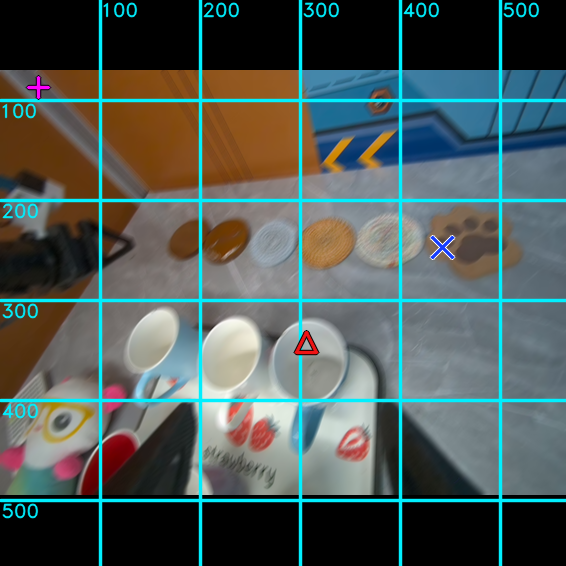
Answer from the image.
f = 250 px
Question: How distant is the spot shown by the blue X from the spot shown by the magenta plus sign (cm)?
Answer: 91.9 cm

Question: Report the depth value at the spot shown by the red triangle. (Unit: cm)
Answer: 31.1 cm

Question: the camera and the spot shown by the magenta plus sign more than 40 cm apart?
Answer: yes

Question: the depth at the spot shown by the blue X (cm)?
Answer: 37.2 cm

